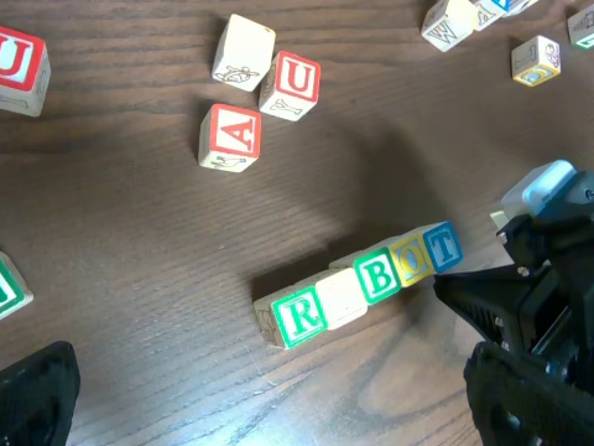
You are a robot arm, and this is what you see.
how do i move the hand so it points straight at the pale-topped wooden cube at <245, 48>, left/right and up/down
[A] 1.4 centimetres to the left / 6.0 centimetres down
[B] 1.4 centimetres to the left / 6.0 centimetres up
B

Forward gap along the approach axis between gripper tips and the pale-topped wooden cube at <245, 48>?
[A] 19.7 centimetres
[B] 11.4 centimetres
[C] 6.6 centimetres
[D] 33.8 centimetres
A

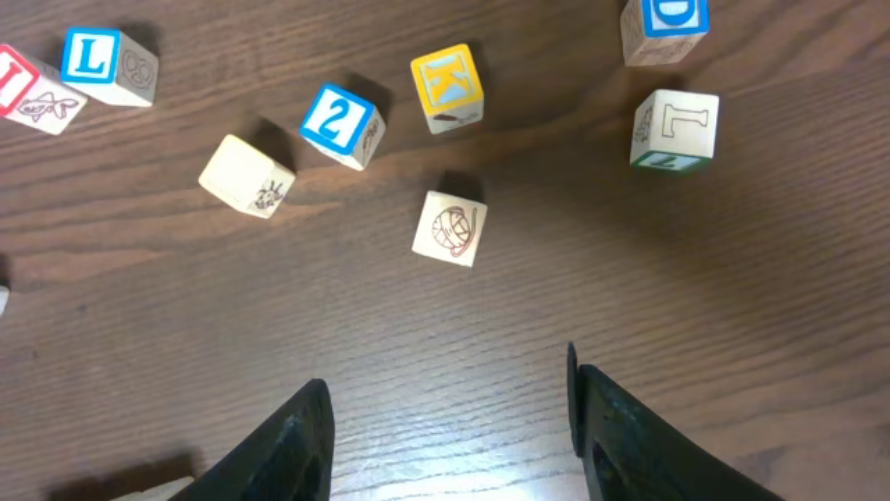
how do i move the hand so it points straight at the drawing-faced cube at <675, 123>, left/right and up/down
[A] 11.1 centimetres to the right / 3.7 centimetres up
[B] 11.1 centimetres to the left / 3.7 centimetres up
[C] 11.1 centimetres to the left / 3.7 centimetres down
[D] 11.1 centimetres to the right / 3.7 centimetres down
A

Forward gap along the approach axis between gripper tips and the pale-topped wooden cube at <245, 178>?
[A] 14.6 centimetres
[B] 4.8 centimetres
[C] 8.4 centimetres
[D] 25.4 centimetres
A

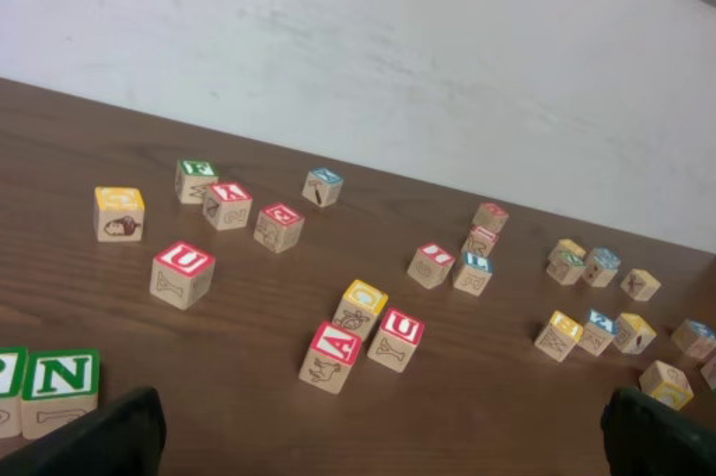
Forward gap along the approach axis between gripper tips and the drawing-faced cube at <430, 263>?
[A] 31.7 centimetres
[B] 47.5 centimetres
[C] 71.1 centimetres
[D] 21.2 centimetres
A

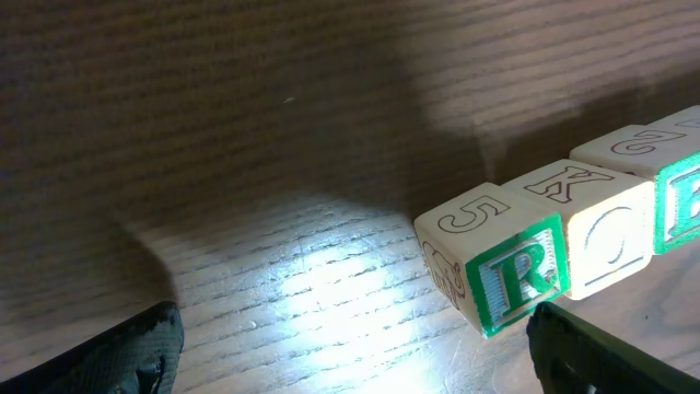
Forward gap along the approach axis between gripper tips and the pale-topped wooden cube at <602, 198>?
1.6 centimetres

